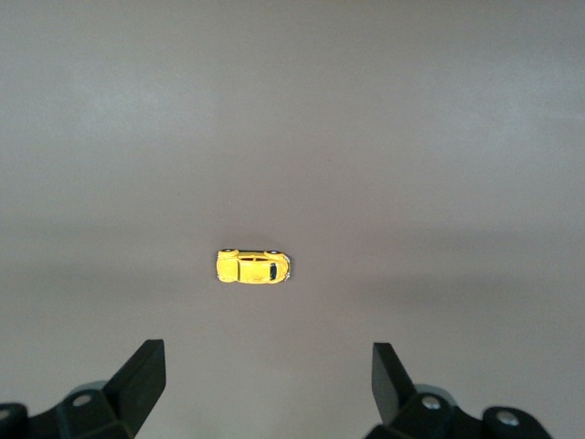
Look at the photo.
the car depth along approach from fingertips	34 cm.
